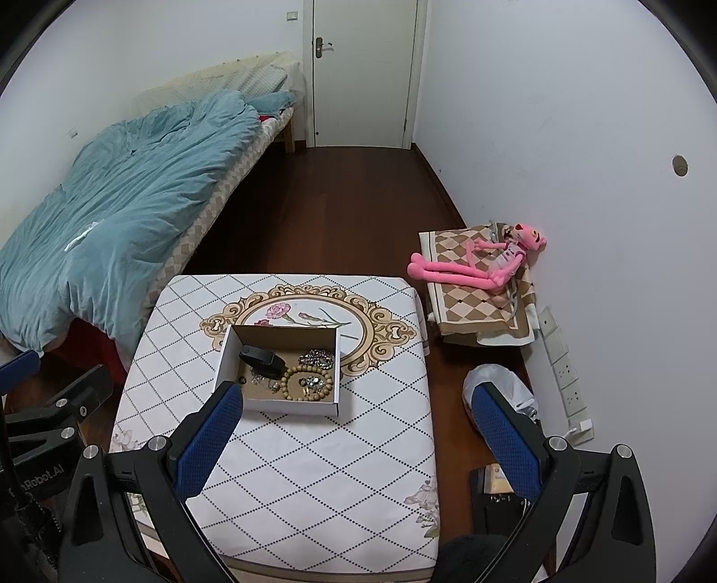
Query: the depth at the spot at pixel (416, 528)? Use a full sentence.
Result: In this image, the depth of the spot at pixel (416, 528) is roughly 288 mm.
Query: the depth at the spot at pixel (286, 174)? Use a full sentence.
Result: In this image, the depth of the spot at pixel (286, 174) is roughly 1836 mm.
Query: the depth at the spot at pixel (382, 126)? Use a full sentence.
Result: In this image, the depth of the spot at pixel (382, 126) is roughly 2029 mm.
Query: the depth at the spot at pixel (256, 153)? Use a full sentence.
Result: In this image, the depth of the spot at pixel (256, 153) is roughly 1138 mm.
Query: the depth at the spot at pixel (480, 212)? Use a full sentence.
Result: In this image, the depth of the spot at pixel (480, 212) is roughly 1166 mm.
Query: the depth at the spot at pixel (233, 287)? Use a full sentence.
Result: In this image, the depth of the spot at pixel (233, 287) is roughly 551 mm.
